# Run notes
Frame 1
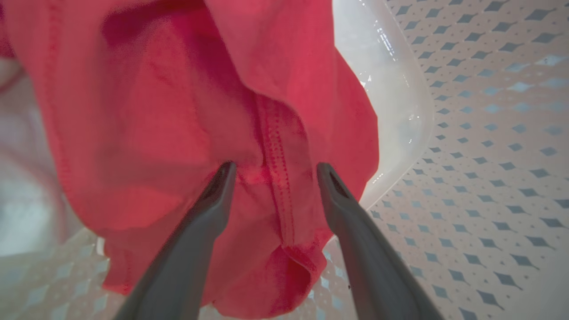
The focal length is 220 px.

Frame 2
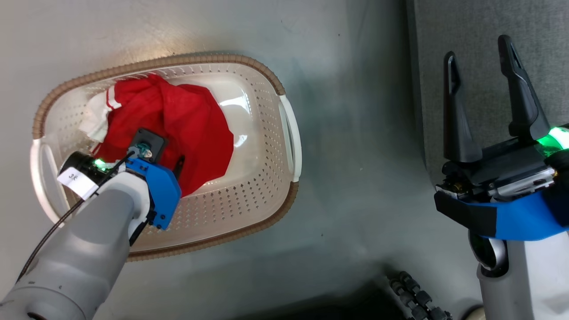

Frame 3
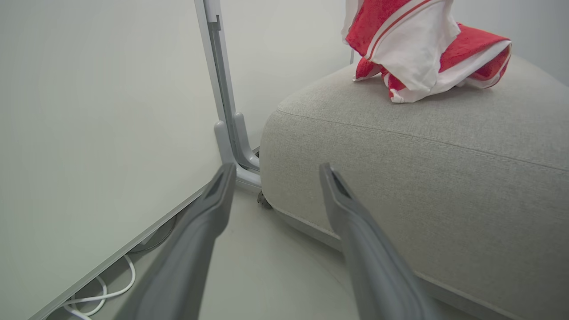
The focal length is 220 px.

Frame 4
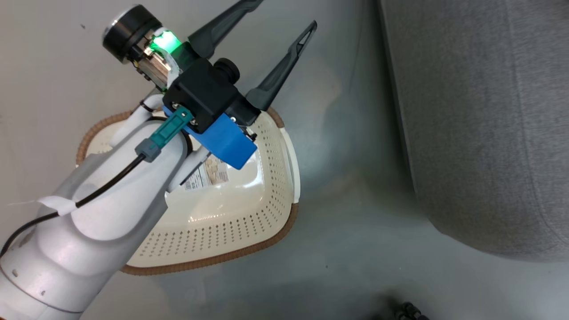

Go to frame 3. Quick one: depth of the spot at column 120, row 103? approx. 40.4 cm
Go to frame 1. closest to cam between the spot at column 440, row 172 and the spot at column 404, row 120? the spot at column 440, row 172
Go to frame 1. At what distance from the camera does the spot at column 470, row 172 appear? approx. 13.9 cm
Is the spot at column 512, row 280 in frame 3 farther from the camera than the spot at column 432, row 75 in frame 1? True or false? true
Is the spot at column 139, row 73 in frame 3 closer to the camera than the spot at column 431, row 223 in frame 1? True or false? false
